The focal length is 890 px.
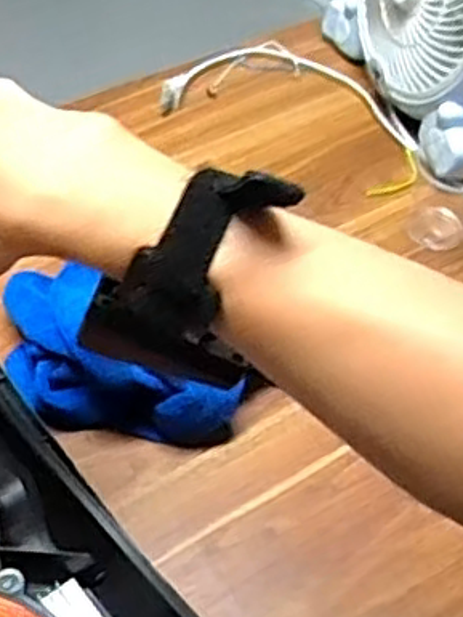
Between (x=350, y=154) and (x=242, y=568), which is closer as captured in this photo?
(x=242, y=568)

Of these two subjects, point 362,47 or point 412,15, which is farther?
point 362,47

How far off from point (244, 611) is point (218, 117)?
479 mm

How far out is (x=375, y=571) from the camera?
1.843 feet

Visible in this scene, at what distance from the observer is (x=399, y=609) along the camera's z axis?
54.5 centimetres

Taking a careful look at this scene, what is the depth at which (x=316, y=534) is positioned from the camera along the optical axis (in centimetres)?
56.6

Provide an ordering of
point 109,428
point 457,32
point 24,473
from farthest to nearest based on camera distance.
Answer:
point 457,32 → point 109,428 → point 24,473

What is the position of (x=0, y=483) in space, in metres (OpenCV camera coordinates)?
(-0.139, 0.105, 0.531)

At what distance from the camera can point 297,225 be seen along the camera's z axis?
1.064 feet

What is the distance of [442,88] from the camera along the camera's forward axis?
31.19 inches

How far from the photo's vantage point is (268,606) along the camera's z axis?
0.531 metres

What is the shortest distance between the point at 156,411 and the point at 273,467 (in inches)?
3.34

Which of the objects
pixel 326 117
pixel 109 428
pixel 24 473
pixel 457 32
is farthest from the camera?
pixel 326 117

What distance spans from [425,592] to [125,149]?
0.362 meters

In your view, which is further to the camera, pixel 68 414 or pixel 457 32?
pixel 457 32

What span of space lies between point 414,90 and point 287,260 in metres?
0.560

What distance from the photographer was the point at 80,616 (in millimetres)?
486

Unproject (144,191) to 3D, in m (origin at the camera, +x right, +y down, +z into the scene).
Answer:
(-0.031, -0.042, 0.320)

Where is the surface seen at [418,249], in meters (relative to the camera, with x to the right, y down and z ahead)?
(0.154, -0.049, 0.747)

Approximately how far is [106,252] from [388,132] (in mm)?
585

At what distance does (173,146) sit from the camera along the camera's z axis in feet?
2.675

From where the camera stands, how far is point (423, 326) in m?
0.311

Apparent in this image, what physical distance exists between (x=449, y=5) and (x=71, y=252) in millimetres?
559
